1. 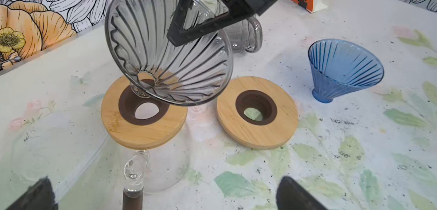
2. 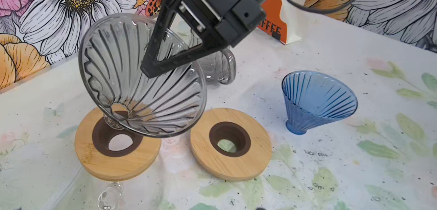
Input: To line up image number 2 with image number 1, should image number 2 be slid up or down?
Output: Up.
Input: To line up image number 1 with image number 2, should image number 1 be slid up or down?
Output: Down.
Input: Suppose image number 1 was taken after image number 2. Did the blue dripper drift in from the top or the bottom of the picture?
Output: The bottom.
